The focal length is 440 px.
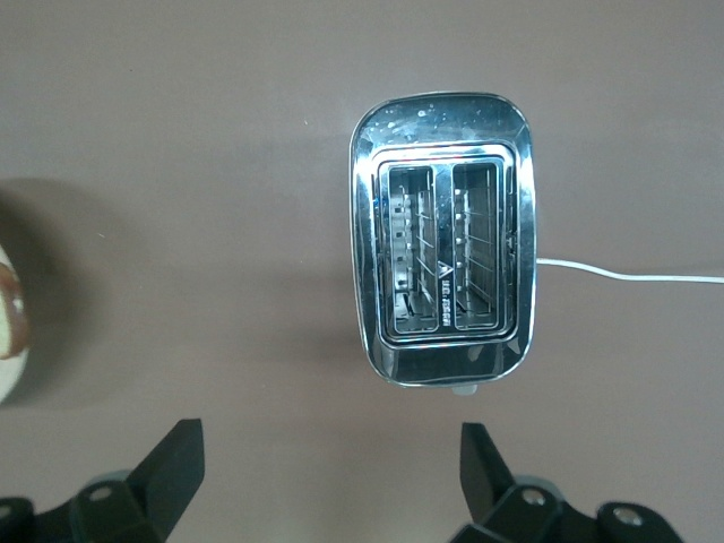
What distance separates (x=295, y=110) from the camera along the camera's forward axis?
0.523 metres

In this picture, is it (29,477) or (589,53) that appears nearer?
(589,53)

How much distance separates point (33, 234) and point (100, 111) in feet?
0.587

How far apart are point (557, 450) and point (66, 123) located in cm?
76.0

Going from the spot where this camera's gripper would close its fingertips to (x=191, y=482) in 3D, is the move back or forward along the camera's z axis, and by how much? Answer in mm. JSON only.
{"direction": "back", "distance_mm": 21}

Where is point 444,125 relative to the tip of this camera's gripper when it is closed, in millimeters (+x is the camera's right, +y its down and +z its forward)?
(74, -178, 184)

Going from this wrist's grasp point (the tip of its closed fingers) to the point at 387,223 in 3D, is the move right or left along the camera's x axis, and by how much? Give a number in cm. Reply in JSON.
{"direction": "right", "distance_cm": 2.9}

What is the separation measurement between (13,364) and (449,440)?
0.554m

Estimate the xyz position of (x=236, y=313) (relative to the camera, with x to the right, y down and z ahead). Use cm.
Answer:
(-16.5, 5.2, 56.4)

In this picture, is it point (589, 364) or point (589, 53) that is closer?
point (589, 53)

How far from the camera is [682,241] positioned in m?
0.546

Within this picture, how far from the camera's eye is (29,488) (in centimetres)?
60.7

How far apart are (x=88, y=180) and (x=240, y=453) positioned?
40.4 centimetres

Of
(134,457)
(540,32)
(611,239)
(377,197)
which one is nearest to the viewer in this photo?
(377,197)

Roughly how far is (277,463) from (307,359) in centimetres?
15.7

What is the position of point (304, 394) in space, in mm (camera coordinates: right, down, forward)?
(-80, 161, 582)

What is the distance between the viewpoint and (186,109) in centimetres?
52.3

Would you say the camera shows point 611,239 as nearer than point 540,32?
No

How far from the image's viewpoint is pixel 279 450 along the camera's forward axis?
1.955ft

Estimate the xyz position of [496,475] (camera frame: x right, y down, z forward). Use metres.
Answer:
(0.035, 0.054, 0.115)

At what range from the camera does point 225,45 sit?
0.511 metres

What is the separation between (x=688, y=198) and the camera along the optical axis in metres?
0.537

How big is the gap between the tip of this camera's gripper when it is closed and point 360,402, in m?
0.435

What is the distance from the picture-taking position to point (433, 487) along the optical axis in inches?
23.79

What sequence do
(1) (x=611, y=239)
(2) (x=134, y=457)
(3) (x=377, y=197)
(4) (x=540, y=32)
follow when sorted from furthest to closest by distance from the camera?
(2) (x=134, y=457) > (1) (x=611, y=239) > (4) (x=540, y=32) > (3) (x=377, y=197)

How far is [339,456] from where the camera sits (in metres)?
0.597

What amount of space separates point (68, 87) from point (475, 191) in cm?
49.4
